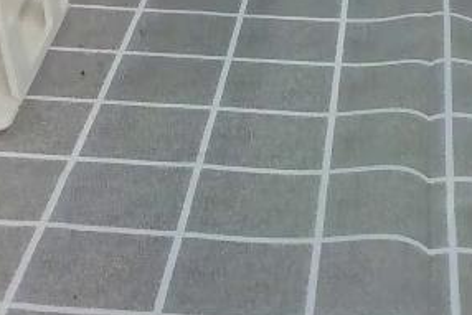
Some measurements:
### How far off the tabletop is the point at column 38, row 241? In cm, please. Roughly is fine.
0 centimeters

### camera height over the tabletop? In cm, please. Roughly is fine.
22 centimeters

